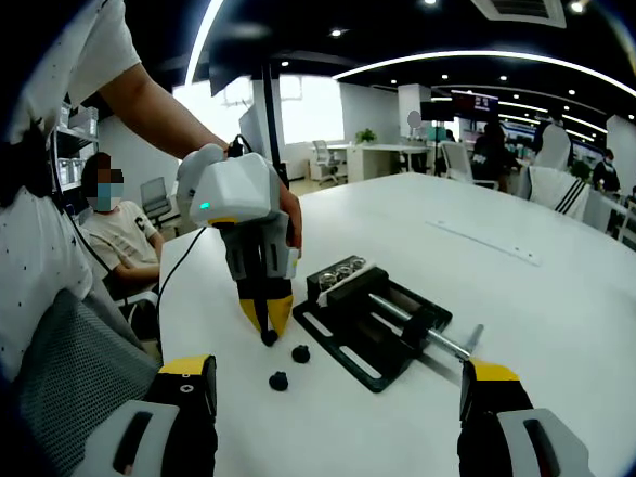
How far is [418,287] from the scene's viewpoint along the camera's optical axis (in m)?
0.30

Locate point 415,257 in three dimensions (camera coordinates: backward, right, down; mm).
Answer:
(-379, 172, 32)

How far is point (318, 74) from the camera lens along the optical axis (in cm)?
426.7

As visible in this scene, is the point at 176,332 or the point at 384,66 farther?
the point at 384,66

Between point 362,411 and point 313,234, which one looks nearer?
point 362,411

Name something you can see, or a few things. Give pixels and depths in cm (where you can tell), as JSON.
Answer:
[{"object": "table", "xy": [581, 335]}, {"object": "rubber stopper", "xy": [270, 339], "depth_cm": 24.0}, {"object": "vise", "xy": [380, 319], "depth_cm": 23.4}]

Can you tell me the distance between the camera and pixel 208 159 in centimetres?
18.5

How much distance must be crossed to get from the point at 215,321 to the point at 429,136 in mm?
4035

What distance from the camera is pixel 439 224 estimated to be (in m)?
0.50

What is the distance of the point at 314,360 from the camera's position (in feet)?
0.71

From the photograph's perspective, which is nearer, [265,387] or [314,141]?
[265,387]

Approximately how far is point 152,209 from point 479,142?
4290 millimetres

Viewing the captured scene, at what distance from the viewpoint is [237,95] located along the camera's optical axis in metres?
3.65

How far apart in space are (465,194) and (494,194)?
168 millimetres

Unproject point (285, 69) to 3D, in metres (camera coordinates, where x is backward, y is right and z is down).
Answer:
(-3.875, -0.737, -3.565)

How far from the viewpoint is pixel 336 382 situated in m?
0.19

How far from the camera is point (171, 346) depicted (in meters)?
0.24

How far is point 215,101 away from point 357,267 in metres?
4.62
